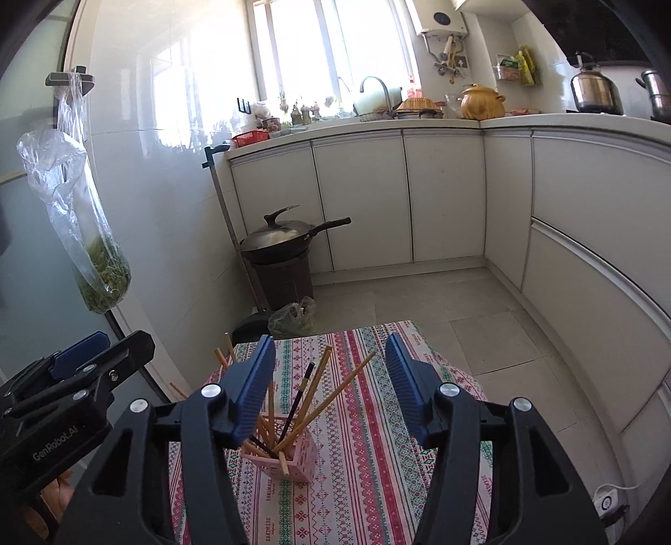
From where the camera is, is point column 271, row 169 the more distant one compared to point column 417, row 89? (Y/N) N
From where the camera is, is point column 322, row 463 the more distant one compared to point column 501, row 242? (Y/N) N
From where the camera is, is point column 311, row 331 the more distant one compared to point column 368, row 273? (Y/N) N
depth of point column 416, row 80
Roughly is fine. 126 cm
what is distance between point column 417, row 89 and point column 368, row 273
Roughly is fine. 125 cm
